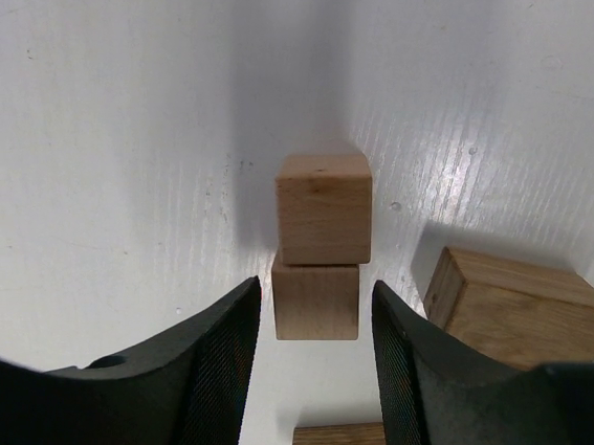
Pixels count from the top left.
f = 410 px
Query: Camera view: the darker wooden block at pixel (521, 305) left or right of the gripper?
Result: right
